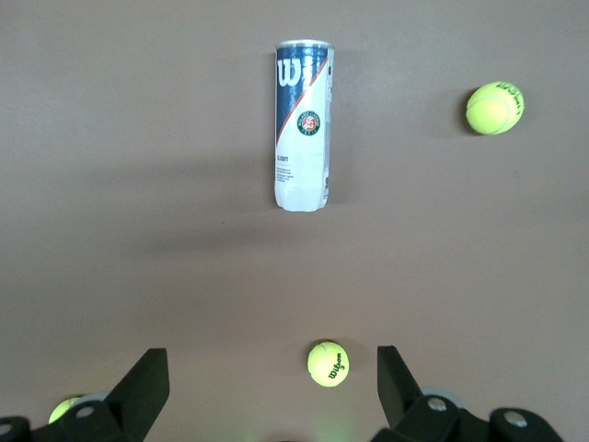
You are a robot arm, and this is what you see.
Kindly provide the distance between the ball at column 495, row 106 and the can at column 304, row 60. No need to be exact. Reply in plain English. The Euclidean distance from the ball at column 495, row 106 to the can at column 304, row 60 measures 25 centimetres.
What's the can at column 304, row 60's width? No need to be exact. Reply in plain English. The can at column 304, row 60 is roughly 7 centimetres across.
